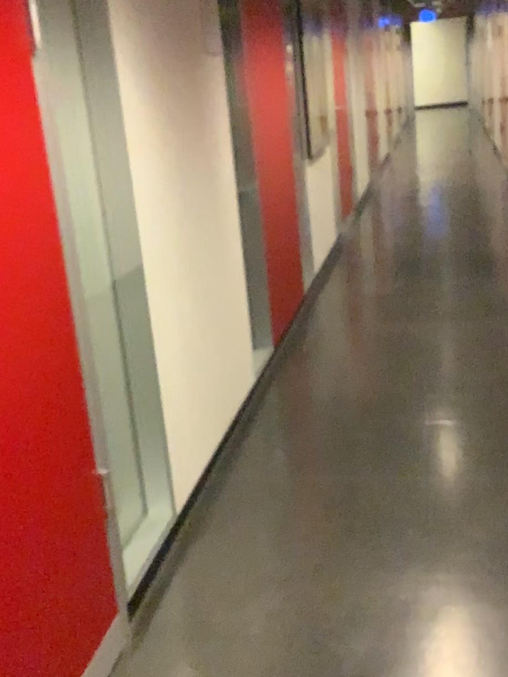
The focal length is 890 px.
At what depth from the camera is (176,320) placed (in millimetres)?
2945

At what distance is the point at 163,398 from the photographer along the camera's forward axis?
2.77m

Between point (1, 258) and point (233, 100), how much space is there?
235cm

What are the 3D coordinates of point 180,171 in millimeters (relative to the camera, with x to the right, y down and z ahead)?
(-254, -576, 3045)

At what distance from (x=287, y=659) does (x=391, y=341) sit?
2.50 m

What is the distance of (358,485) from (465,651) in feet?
3.05

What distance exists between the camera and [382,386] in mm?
3958

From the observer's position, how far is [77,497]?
6.91 feet

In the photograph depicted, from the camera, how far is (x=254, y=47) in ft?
14.1

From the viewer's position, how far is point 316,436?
353 cm

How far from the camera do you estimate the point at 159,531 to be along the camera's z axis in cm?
272

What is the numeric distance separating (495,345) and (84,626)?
2792 millimetres

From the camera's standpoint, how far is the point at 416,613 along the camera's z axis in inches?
93.0

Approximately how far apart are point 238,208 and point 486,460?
1.50 metres

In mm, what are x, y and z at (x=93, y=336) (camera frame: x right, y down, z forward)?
(-460, -5, 2540)

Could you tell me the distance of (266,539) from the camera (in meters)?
2.80

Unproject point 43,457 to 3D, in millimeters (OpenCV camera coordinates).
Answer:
(-460, 259, 1943)
